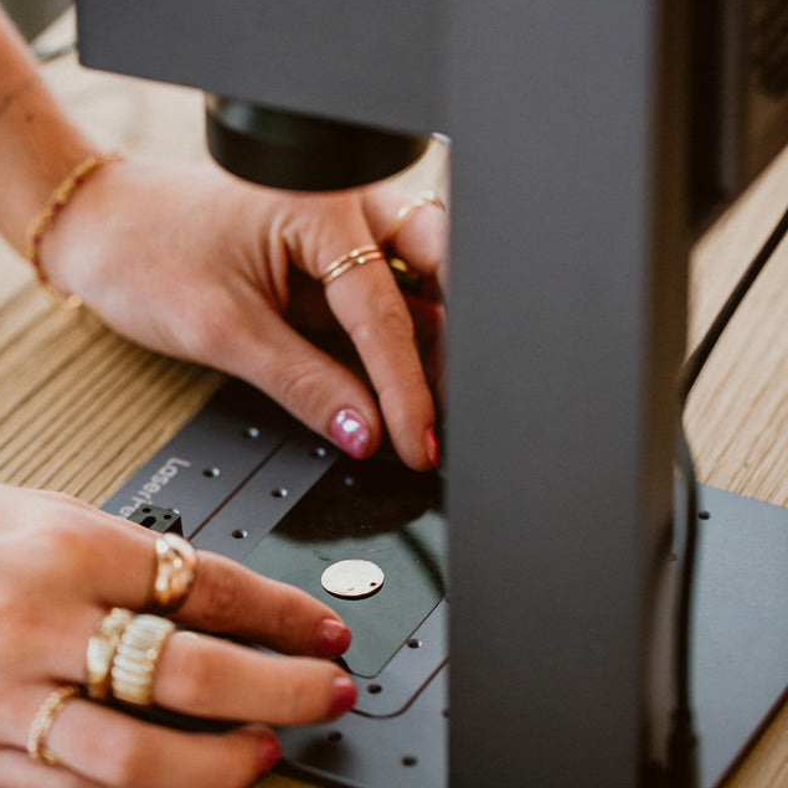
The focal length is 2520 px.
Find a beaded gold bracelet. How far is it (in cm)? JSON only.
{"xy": [50, 217], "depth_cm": 91.7}
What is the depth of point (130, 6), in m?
0.671
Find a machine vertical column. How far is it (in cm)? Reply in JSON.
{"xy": [562, 302], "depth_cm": 61.3}
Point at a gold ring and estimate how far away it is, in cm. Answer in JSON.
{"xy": [139, 658], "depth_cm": 68.9}
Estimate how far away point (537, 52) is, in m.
0.586
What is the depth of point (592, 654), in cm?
65.4
